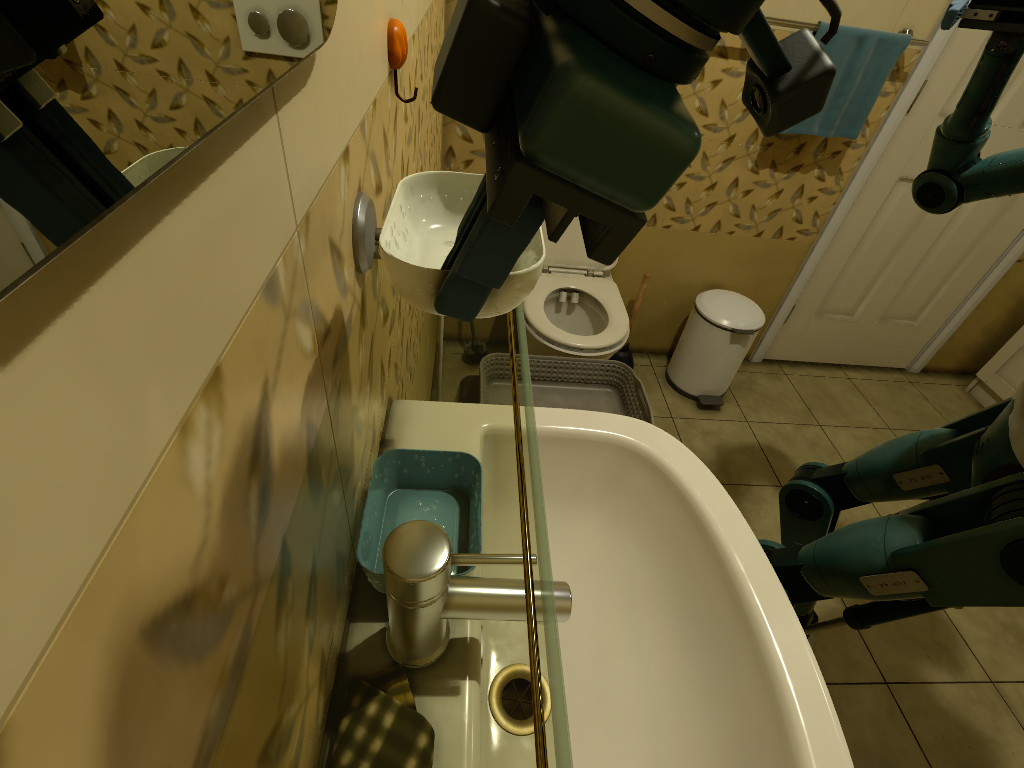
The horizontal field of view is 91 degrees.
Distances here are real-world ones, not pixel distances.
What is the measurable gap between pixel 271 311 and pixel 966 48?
2.107 m

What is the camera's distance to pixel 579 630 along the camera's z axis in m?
0.618

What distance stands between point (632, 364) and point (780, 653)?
5.360ft

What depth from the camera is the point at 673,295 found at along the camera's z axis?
1.983m

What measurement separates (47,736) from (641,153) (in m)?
0.197

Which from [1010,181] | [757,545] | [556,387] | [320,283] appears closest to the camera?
[320,283]

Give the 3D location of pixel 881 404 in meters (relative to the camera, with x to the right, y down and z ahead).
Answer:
(1.541, 0.085, 2.109)

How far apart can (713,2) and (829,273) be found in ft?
7.205

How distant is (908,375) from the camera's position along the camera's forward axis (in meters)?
2.292

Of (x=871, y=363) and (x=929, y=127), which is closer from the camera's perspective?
(x=929, y=127)

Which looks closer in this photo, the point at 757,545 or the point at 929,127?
the point at 757,545

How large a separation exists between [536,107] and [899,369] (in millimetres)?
2813

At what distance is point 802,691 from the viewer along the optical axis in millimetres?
446

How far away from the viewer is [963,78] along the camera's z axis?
5.012 ft

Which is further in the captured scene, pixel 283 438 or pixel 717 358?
pixel 717 358

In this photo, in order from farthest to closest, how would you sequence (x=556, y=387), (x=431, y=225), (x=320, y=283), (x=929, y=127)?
(x=929, y=127) > (x=556, y=387) > (x=431, y=225) > (x=320, y=283)

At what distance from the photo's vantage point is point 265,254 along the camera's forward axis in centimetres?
21.5

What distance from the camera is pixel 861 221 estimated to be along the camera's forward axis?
5.955ft

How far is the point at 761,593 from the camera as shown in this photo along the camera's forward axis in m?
0.511

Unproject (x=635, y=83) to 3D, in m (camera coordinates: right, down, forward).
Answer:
(0.033, -0.079, 0.134)

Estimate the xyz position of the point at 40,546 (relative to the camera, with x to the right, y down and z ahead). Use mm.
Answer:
(-97, 34, 104)

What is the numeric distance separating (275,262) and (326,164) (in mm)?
105

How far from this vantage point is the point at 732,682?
49.6 centimetres
